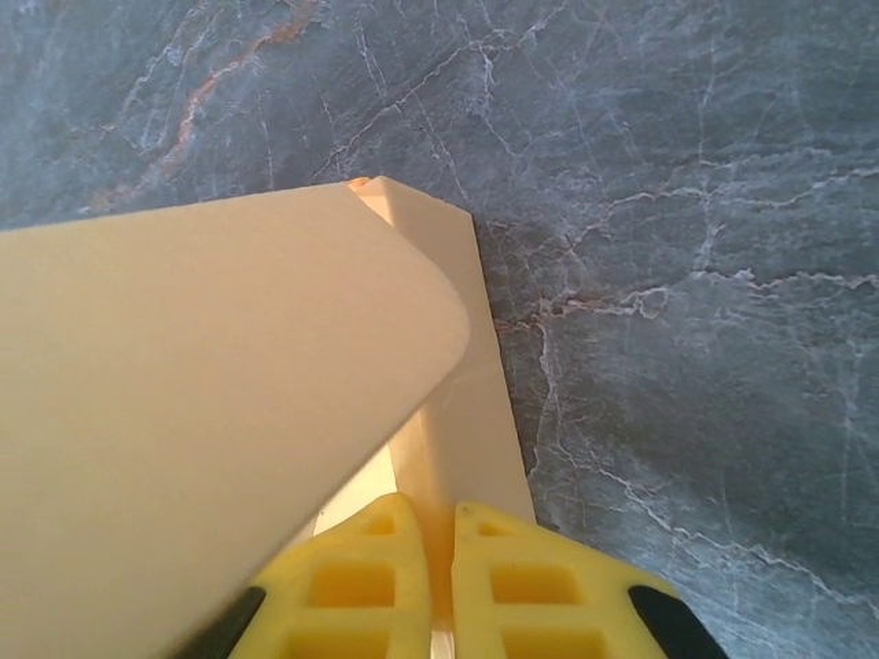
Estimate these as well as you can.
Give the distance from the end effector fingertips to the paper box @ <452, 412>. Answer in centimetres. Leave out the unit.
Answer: 2.1
